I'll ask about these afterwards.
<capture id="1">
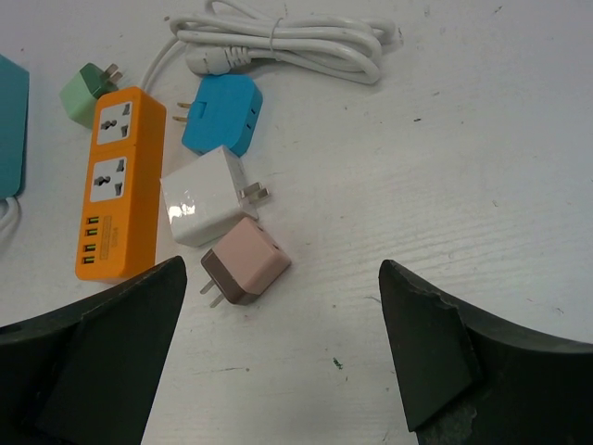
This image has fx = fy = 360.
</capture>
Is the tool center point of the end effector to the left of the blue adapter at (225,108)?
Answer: nope
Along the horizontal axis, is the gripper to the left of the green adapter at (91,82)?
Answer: nope
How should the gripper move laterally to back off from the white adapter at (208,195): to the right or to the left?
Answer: right
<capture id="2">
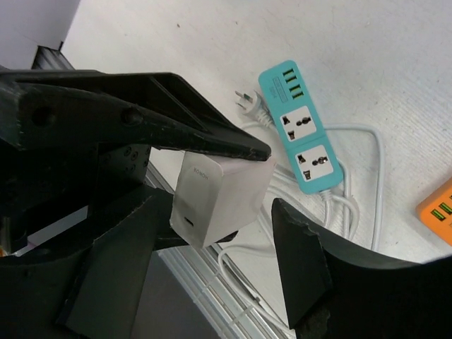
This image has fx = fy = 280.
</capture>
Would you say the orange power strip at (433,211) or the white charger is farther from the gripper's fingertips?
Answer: orange power strip
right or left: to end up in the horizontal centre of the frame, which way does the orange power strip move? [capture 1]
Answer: right
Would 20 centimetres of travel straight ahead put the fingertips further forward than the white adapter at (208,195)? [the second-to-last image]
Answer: yep
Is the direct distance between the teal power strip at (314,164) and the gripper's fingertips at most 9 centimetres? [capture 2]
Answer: nope
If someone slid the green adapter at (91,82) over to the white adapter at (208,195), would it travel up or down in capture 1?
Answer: down
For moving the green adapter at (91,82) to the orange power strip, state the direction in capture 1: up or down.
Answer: down
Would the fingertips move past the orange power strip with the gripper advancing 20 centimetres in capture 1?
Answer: yep
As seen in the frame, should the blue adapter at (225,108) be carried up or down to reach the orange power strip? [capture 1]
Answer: down
